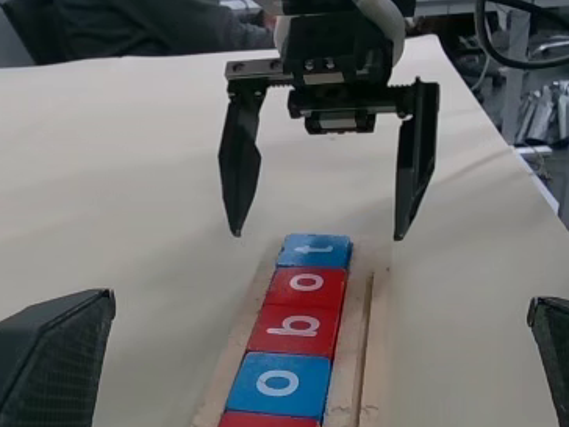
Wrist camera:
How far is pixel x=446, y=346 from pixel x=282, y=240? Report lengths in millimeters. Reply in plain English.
Approximately 103 mm.
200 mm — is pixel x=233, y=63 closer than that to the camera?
No
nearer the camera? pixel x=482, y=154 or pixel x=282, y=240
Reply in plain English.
Closer: pixel x=282, y=240
